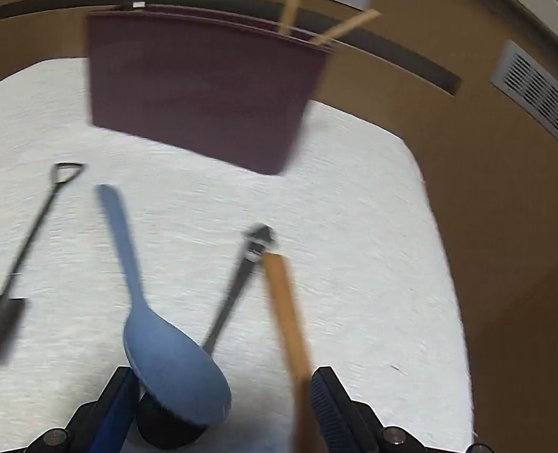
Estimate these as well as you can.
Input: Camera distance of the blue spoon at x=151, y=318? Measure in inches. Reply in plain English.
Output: Around 5.0 in.
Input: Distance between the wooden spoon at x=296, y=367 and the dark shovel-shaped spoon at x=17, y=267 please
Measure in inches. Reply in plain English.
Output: I get 5.9 in.
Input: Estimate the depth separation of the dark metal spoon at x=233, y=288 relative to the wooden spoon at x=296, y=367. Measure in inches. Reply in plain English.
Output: 1.0 in farther.
